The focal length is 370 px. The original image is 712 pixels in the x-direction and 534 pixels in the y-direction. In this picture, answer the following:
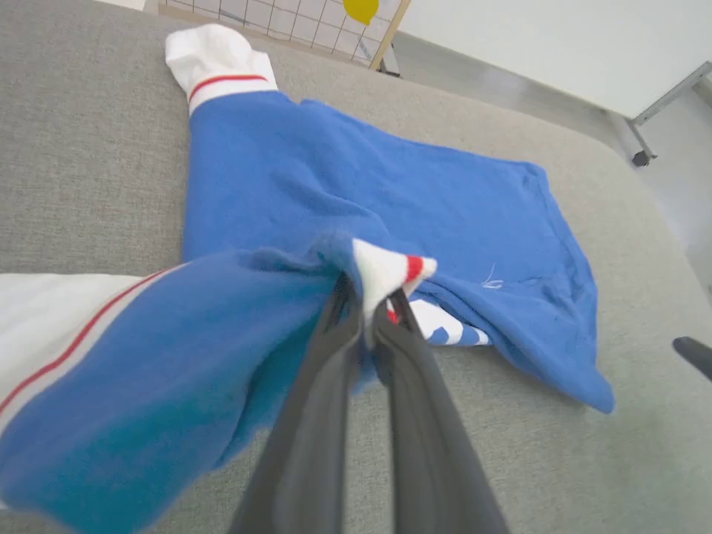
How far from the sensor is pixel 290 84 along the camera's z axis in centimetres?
28.8

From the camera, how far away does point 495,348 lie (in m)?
0.26

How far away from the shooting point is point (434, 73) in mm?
1057

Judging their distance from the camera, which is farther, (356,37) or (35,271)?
(356,37)

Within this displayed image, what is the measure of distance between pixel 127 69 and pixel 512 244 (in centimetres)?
31.3

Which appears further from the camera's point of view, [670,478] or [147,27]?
[670,478]

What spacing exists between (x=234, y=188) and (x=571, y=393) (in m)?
0.26

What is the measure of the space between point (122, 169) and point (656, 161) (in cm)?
208.1

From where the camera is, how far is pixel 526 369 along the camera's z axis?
0.25 meters

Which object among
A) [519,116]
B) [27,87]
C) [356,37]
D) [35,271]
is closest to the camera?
[35,271]

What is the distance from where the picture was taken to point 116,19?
9.87 inches

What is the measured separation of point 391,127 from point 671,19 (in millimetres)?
1313

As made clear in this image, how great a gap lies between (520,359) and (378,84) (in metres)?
0.28

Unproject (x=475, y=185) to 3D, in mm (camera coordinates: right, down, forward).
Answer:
(105, -73, 315)

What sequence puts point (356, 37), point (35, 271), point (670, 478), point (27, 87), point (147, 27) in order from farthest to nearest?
point (356, 37) > point (670, 478) > point (147, 27) > point (27, 87) > point (35, 271)

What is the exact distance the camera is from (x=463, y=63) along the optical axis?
108.6cm

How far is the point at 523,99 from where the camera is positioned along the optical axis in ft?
4.08

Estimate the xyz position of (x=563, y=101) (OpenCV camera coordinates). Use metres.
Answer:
(0.775, -0.619, 1.310)

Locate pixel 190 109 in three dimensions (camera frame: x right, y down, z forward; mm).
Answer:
(-101, -96, 213)

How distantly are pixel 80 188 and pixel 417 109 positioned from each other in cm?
28.8

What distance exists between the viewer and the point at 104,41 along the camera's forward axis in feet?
0.77

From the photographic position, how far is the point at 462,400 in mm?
232

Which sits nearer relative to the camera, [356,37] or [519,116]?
[519,116]
